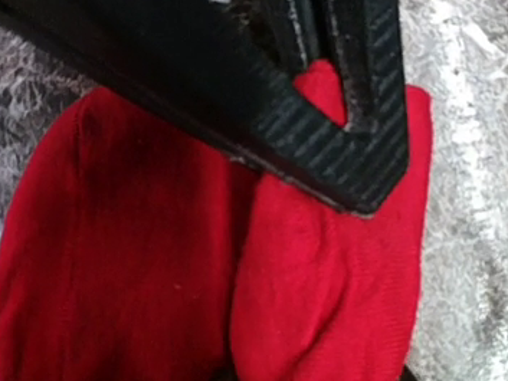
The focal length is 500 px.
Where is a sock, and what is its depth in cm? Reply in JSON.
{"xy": [327, 279], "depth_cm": 7.7}
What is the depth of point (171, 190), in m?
0.10
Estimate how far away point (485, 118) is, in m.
0.11
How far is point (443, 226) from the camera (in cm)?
10.7
